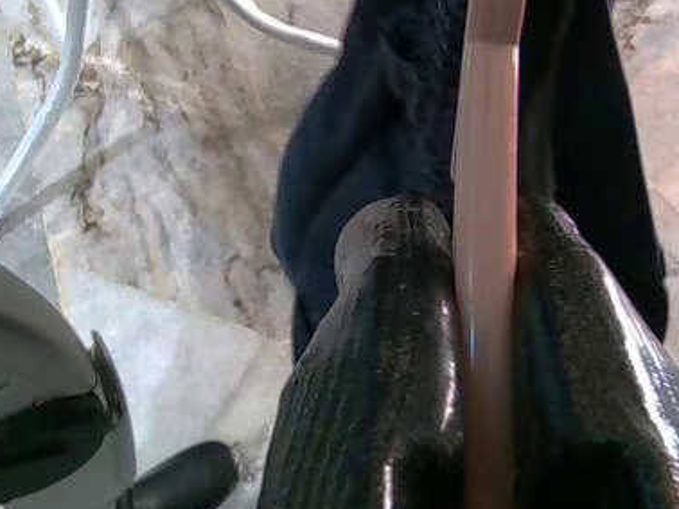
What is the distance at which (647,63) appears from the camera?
971mm

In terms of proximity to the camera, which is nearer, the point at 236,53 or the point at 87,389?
the point at 87,389

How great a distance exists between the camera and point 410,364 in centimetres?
6.1

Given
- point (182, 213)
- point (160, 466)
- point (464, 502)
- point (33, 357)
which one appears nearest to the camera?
point (464, 502)

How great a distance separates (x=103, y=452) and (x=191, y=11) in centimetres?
78.5

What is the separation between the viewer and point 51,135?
981mm

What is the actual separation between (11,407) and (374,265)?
1.196 ft

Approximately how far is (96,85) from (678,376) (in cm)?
104.7

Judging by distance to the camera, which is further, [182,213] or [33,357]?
[182,213]

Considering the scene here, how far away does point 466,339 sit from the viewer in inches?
2.70

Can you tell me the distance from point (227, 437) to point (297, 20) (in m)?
0.591

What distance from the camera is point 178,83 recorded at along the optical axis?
3.292 feet

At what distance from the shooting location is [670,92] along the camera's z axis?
0.944 m

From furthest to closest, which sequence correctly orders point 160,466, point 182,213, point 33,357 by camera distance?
point 182,213
point 160,466
point 33,357

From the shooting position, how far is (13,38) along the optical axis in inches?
42.12

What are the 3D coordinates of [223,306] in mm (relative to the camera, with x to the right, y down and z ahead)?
(-129, 58, 843)

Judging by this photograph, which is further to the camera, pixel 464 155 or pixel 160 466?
pixel 160 466

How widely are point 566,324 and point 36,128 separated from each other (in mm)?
916

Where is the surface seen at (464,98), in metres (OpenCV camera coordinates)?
(0.014, -0.018, 0.081)

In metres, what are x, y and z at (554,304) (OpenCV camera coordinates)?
(0.019, 0.005, 0.065)

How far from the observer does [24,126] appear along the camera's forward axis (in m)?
0.993

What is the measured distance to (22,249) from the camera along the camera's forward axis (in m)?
0.907
